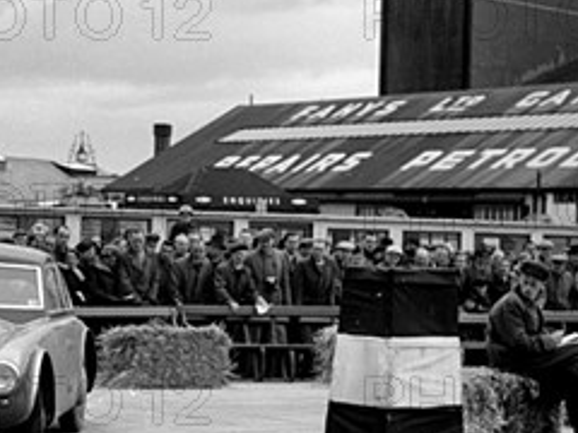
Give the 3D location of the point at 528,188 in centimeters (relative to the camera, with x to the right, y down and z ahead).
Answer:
(811, -93, 6353)

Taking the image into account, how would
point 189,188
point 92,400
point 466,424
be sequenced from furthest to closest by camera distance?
point 189,188 > point 92,400 > point 466,424

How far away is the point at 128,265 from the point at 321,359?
2.67 meters

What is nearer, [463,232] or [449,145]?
[463,232]

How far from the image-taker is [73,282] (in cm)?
2222

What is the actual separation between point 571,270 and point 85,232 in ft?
39.9

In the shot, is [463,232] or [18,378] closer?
[18,378]

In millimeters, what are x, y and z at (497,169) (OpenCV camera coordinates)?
(7486, -1687, 67354)

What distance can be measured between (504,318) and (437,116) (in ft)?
197

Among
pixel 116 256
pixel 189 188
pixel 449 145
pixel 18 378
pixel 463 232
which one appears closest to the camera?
pixel 18 378

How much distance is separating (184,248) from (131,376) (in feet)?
11.0

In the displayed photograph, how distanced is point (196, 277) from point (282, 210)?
26021 mm

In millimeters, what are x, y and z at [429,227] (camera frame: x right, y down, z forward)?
(3040, 239, 40274)

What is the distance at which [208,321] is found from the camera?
23.4 m

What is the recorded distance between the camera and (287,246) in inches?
994

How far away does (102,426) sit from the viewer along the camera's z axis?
655 inches

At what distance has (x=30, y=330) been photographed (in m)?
14.2

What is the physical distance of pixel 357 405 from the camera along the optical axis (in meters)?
14.1

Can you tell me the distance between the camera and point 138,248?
23093 millimetres

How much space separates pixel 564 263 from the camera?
2729cm

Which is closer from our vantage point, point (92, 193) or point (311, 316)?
point (311, 316)

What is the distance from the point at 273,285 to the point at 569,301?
5.18 meters

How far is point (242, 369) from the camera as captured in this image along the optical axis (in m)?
23.5
